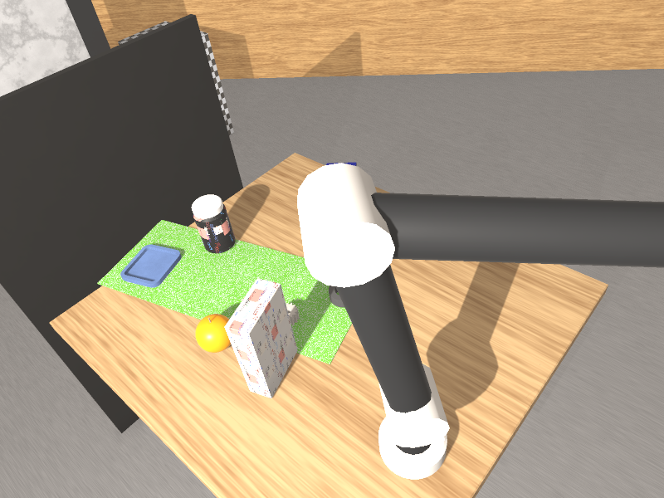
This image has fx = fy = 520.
1. Estimate the real-world distance between the box @ (262, 337) and the tray @ (151, 266). No need to be exact.
It comes to 420mm.
2. Need depth of pixel (548, 184) from the camera. No need to be exact.
I'd estimate 2308mm.
3. i need the depth for the tray @ (151, 266)
No need to be exact.
Depth: 1034mm.
4. Please report the distance between the lens and the jar @ (213, 223). No need to be exact.
985mm, roughly.
5. Compute the norm of the vector from the jar @ (213, 223) to pixel (198, 338). No need to be exact.
Just about 242mm.
6. The box @ (262, 337): more than 1500mm from the lens or not?
No
